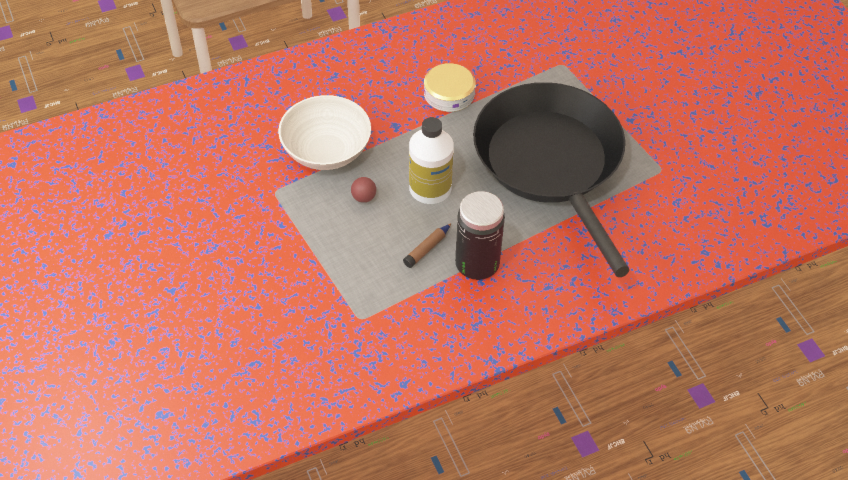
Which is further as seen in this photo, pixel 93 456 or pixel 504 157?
pixel 504 157

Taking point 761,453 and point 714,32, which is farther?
point 761,453

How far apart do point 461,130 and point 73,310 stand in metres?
0.670

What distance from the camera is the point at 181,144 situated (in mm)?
1873

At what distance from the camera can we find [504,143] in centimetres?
187.6

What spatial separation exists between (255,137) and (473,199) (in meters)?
0.436

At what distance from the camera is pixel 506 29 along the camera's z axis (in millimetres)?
2039

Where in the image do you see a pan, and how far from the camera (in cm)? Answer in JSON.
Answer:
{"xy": [553, 149], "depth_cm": 187.0}

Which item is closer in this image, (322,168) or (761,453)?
(322,168)

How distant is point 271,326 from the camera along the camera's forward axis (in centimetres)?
167.0

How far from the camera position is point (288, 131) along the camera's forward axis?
1853 mm

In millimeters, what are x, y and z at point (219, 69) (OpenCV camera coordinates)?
(-348, -290, 1974)

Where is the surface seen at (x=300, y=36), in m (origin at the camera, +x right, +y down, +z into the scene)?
(-0.344, -0.567, 3.233)

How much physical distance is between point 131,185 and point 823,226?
1.077 meters

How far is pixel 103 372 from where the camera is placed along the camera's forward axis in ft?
5.321

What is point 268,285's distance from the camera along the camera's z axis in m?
1.712

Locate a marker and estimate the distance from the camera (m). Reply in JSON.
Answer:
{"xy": [425, 246], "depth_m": 1.736}

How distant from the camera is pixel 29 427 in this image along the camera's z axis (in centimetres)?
157.0

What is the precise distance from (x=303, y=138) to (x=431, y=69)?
0.807 feet
